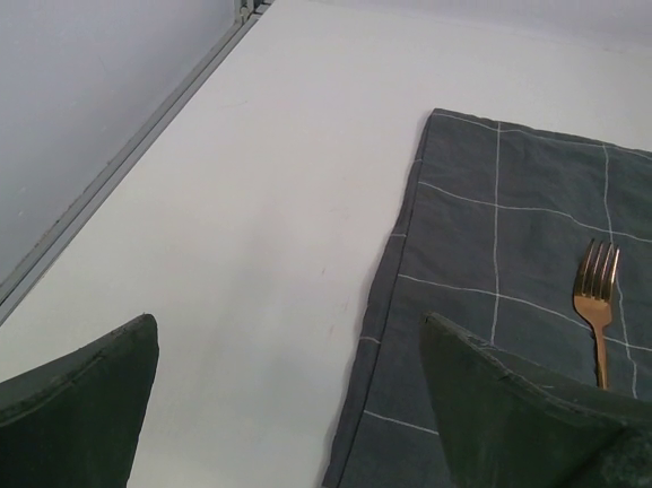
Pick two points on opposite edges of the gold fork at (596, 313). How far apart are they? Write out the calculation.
True span ~ 2.2 cm
Edge pixels: (577, 312), (611, 315)
Span in pixels = sqrt((611 - 577)**2 + (315 - 312)**2) = 34 px
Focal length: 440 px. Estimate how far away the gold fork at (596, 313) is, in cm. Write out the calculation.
Depth = focal length * true span / span in pixels = 440 * 2.2 / 34 = 28.5 cm
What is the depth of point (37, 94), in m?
0.338
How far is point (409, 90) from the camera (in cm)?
43.7
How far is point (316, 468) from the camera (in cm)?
22.8
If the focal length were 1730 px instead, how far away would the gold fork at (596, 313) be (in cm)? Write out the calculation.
Depth = focal length * true span / span in pixels = 1730 * 2.2 / 34 = 111.9 cm
